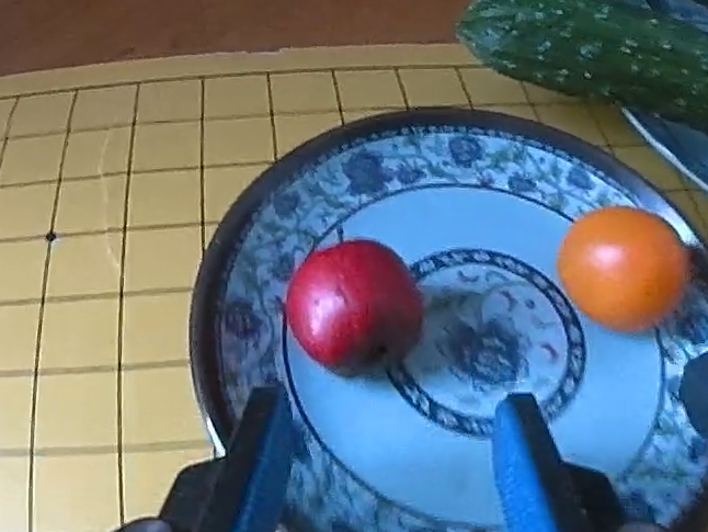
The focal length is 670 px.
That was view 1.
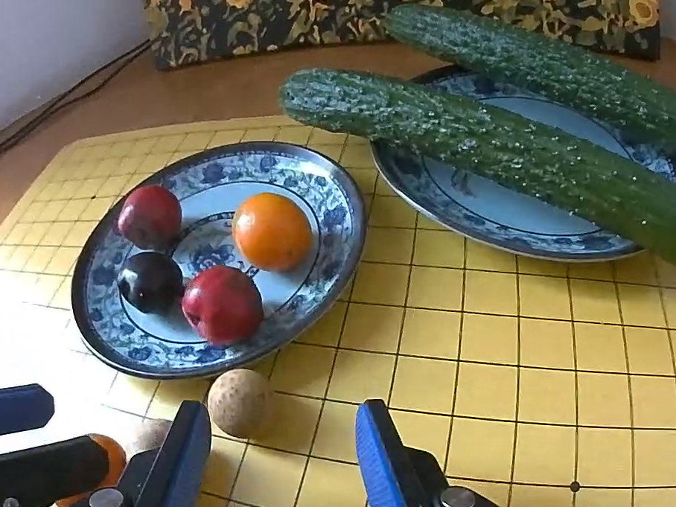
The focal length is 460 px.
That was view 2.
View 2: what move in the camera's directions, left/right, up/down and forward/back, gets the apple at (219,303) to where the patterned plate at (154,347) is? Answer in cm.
3.3cm left, 2.0cm down, 2.8cm forward
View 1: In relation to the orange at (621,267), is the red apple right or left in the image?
Left
